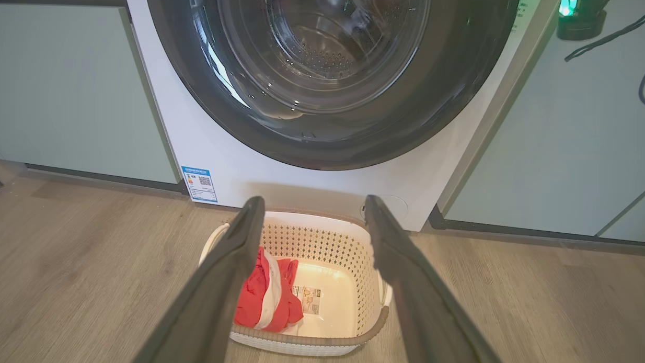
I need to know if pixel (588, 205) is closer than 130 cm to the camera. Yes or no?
yes
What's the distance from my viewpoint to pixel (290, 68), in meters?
0.421 m
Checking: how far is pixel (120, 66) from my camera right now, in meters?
0.433 m
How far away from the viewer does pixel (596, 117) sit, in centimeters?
41.3 cm
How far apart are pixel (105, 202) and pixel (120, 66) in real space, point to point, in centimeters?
42.7 cm
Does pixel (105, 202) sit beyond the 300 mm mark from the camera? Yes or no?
yes
